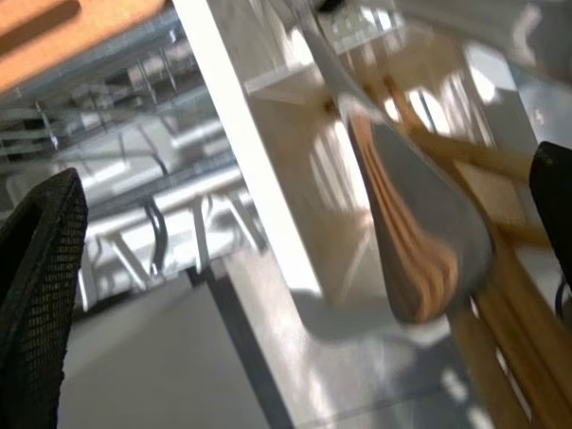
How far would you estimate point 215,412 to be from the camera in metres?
0.60

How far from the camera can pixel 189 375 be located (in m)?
0.58

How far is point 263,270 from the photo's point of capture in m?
0.76

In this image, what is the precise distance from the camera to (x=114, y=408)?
466 mm

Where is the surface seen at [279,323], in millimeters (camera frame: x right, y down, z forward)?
(-10, 134, 756)

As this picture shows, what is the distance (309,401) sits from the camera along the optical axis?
0.78m

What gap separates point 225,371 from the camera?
653mm

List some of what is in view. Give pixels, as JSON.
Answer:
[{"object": "grey metal fork", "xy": [422, 241]}, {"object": "white utensil cup", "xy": [271, 174]}]

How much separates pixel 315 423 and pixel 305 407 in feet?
0.09

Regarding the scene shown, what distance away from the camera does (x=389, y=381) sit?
0.76 meters

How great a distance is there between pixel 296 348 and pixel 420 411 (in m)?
0.18

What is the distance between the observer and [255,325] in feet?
2.50

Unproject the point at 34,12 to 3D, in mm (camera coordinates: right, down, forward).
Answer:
(-89, -71, 214)
